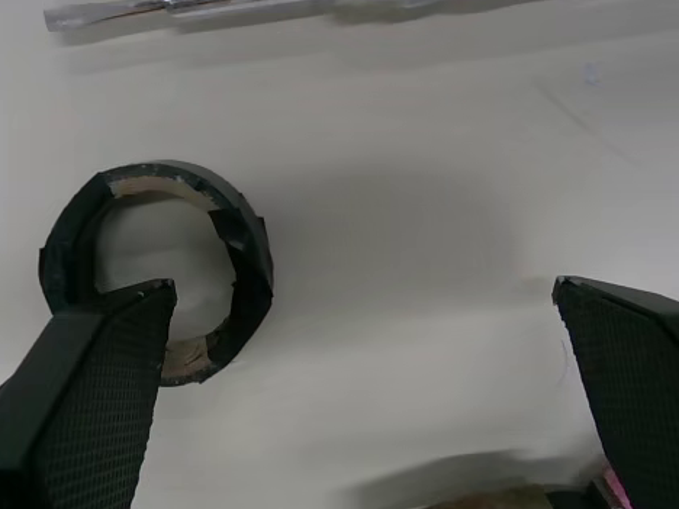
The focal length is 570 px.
How far is the spot at pixel (x=425, y=451) away from the black tape roll near (x=158, y=267) in centimeters? Just the number.

7.1

Give the depth of the spot at pixel (x=652, y=158) relative to the camera. Report lengths in centimeters. Just the number.

11.0

distance camera the black tape roll near (x=158, y=267)
Report lengths in centimeters. Just the number.

11.4

Has the spot at pixel (x=77, y=93) got more than 27 cm of space between it and the camera? Return a boolean.

false

Has the spot at pixel (x=420, y=238) got more than 26 cm of space between it and the camera? Return a boolean.

false

What distance is the spot at pixel (x=457, y=65) from the camera at in centimeters? Just the number.

10.6

what depth is the spot at pixel (x=508, y=503) at
Report lengths in centimeters. Just the number.

12.2

the camera and the spot at pixel (x=229, y=128) less than 21 cm apart? Return a boolean.

true

